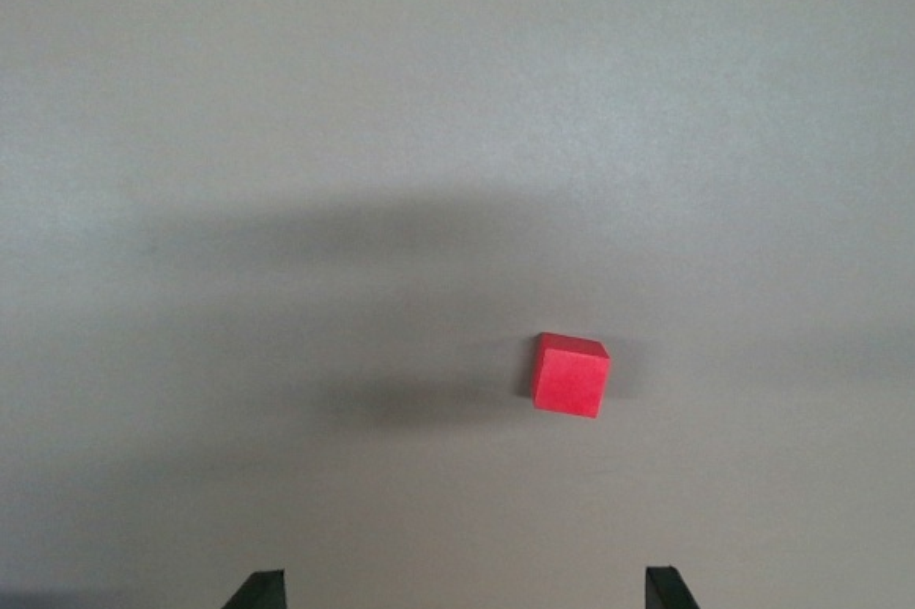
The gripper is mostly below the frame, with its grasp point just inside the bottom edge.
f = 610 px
What is the distance that the fingertips are from the red cube (inches)?
~7.0 inches
